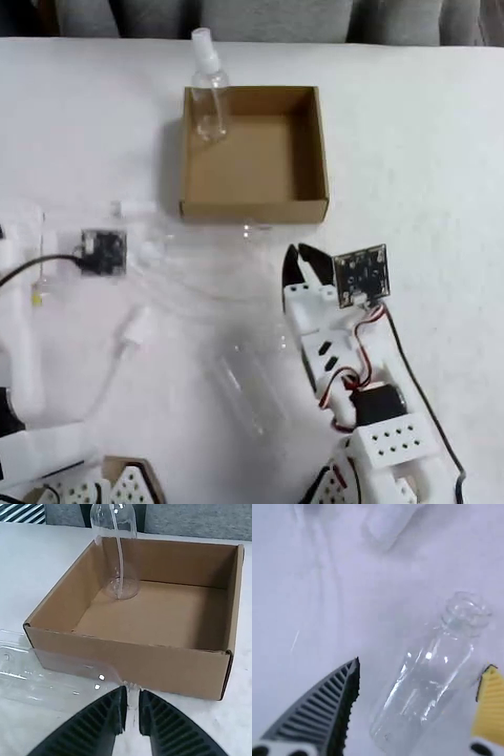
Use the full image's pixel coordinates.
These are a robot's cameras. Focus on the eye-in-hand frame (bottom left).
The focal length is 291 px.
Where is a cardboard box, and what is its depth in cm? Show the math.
Position in the image: (126, 660)
Endpoints: (39, 604), (236, 623)
Apparent size = sqrt((236 - 39)**2 + (623 - 604)**2) = 198 px
Actual size ~ 16.9 cm
Distance = focal length * actual size / apparent size = 291 * 16.9 / 198 = 24.8 cm
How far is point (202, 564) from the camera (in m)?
0.35
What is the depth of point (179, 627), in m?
0.32
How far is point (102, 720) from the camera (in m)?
0.12
